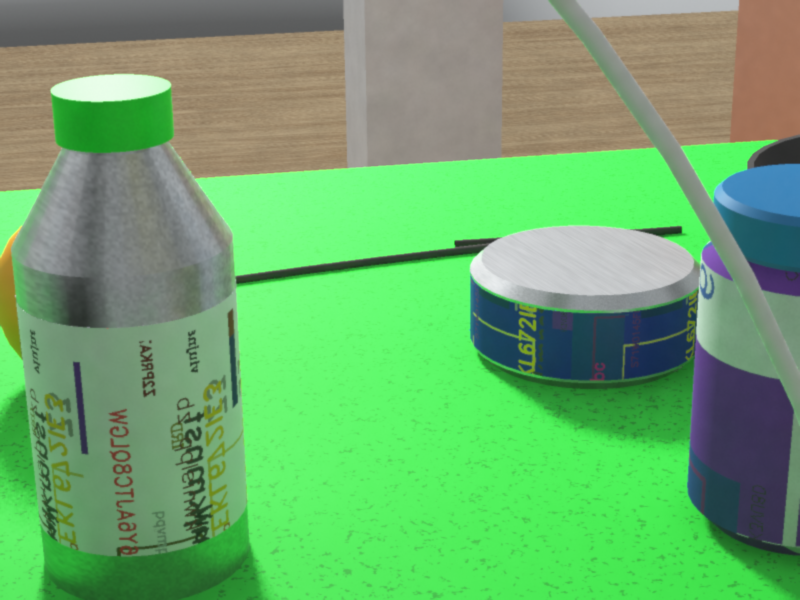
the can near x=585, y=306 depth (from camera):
525 millimeters.
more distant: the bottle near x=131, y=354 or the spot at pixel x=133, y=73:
The spot at pixel x=133, y=73.
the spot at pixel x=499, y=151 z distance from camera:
2902 millimeters.
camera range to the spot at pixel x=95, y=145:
380 millimeters.
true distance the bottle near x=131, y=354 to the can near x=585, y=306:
191 millimeters.
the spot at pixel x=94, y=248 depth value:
379 millimeters.
